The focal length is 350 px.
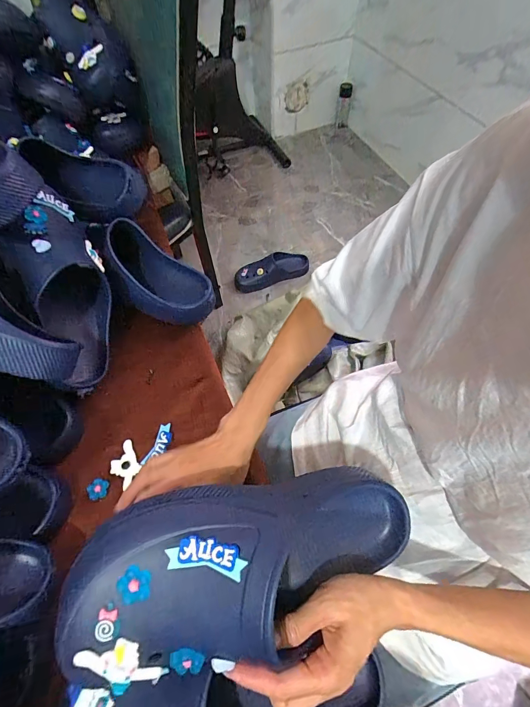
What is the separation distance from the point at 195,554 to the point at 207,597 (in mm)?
30

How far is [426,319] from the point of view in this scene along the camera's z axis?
0.33 metres

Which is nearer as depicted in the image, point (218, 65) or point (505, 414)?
point (505, 414)

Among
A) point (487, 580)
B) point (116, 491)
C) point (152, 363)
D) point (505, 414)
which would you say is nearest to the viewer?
point (505, 414)

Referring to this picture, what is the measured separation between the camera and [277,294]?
1416 mm

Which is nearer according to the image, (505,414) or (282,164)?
(505,414)

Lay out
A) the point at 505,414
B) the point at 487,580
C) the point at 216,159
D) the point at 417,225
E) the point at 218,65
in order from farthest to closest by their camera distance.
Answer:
the point at 216,159
the point at 218,65
the point at 487,580
the point at 417,225
the point at 505,414

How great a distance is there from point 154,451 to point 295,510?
0.781 ft

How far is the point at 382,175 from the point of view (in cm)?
170.5

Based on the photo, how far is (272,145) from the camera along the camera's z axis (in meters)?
1.87

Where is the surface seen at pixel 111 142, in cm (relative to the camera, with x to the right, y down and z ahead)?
(-35.8, -49.1, 80.9)

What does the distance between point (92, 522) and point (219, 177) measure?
5.701 feet

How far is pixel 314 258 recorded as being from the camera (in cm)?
152.1

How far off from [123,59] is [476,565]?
3.346ft

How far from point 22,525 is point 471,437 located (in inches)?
17.95

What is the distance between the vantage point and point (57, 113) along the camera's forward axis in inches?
29.23

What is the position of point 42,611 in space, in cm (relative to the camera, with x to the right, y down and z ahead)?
(-21.1, 24.4, 32.8)

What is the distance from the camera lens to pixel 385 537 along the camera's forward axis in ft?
1.10

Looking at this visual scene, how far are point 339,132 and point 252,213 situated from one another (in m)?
0.84

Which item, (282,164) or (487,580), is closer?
(487,580)

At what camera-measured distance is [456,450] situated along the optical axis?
12.16 inches

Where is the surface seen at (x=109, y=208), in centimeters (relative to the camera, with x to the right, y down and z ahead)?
(-24.7, -23.1, 55.4)

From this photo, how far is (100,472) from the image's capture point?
446 mm
